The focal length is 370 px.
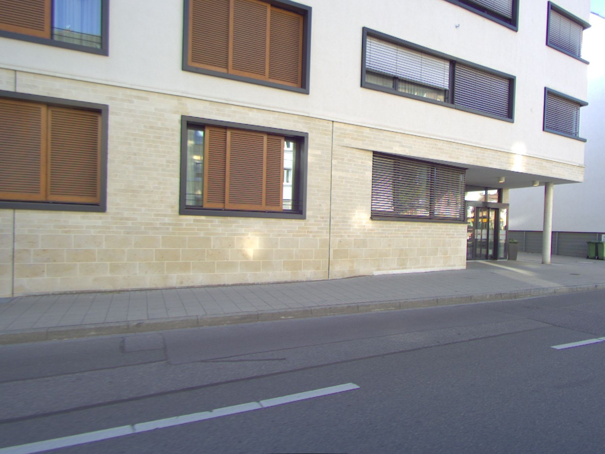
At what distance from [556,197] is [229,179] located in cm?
2141

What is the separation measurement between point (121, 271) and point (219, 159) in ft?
10.2

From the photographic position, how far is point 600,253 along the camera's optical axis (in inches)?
737

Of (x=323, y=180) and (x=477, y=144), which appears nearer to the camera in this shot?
(x=323, y=180)

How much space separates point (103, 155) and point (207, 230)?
251 cm

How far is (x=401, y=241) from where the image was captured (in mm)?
11157

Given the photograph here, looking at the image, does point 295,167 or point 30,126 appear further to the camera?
point 295,167

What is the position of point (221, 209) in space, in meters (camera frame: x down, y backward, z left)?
(-0.38, -8.67, 1.88)

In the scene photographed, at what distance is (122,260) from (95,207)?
3.72ft

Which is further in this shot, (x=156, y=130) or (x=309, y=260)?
(x=309, y=260)

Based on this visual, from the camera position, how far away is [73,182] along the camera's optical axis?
762 cm

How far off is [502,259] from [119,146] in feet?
49.6

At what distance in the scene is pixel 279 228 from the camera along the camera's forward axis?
912 cm

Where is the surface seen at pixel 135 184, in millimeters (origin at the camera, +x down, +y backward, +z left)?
(-853, -7805, 3458)

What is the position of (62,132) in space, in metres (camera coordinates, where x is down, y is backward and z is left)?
(-1.80, -7.53, 4.78)

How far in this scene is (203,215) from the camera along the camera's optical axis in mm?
8355

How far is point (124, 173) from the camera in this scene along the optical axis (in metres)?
7.71

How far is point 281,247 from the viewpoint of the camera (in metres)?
9.13

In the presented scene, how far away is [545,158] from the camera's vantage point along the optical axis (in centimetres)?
1385

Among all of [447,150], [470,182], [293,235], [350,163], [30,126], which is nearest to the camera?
[30,126]

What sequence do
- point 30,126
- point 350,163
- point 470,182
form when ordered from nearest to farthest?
point 30,126 → point 350,163 → point 470,182

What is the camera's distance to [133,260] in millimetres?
7813

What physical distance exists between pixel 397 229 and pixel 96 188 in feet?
25.6
